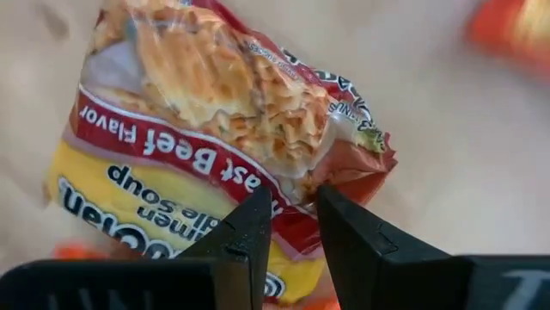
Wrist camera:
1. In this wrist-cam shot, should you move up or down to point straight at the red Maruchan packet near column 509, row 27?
up
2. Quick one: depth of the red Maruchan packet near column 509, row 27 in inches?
~3.9 inches
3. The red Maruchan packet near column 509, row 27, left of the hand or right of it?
right
